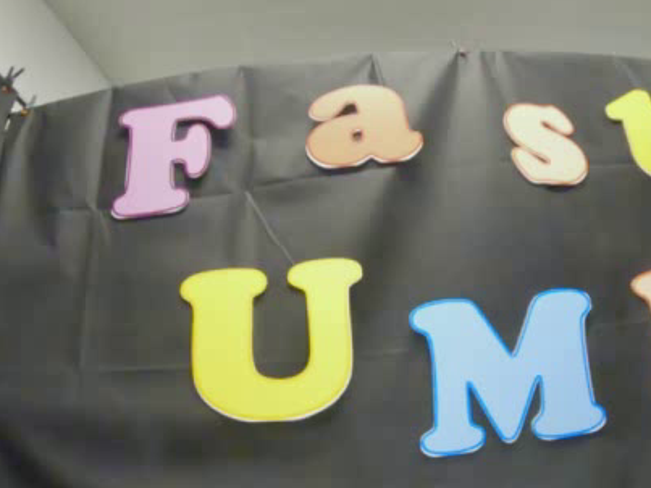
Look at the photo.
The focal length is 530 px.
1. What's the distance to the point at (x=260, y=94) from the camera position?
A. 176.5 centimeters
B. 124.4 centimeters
B
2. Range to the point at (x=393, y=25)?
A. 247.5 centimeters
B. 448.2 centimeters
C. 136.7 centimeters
A
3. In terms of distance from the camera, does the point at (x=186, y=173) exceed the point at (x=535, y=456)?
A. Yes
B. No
A
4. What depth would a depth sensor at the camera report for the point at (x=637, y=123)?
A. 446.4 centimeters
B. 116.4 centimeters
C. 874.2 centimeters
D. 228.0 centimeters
B
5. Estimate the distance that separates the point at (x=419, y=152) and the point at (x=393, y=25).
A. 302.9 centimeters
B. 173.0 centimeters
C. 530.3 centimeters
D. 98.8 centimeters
B
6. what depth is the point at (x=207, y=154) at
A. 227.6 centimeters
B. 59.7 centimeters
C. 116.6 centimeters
C
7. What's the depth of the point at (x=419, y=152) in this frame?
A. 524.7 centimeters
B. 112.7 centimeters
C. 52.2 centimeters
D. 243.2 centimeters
B
